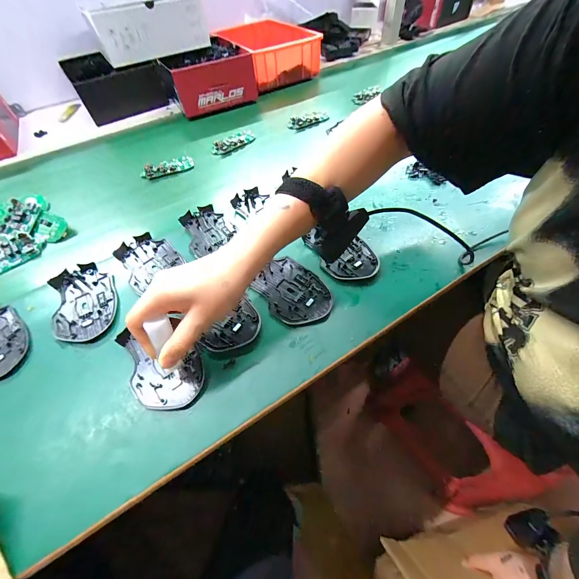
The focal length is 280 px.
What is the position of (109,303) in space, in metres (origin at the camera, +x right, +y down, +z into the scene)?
(-0.227, 0.018, 0.348)

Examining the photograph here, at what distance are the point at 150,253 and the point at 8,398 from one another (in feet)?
0.717

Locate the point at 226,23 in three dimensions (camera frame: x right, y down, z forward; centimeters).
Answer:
(-21.5, -90.7, 93.9)

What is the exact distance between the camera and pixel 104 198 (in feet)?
1.650

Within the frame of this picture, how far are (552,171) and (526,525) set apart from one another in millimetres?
478

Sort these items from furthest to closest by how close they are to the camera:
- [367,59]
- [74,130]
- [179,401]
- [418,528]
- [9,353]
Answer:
[367,59], [418,528], [74,130], [9,353], [179,401]

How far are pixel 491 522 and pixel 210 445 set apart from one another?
696 millimetres

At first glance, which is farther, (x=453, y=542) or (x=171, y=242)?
(x=453, y=542)

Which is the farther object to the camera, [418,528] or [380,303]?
[418,528]

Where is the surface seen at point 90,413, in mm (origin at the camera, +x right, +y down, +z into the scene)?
(-204, 127, 282)

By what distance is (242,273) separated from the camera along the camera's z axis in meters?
0.254

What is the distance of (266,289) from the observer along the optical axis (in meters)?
0.350

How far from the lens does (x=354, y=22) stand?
973 millimetres

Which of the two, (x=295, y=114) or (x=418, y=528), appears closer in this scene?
(x=295, y=114)

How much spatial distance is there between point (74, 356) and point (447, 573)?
0.682m

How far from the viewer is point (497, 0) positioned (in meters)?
1.194

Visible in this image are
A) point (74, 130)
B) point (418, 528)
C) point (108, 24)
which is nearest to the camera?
point (108, 24)

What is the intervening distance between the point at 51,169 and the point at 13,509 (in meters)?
0.586

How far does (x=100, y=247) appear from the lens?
0.402 m

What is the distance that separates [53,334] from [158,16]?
26.69 inches

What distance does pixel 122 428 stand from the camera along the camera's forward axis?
27.1 cm

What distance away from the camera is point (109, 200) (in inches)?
19.63

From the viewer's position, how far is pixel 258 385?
29.0 cm
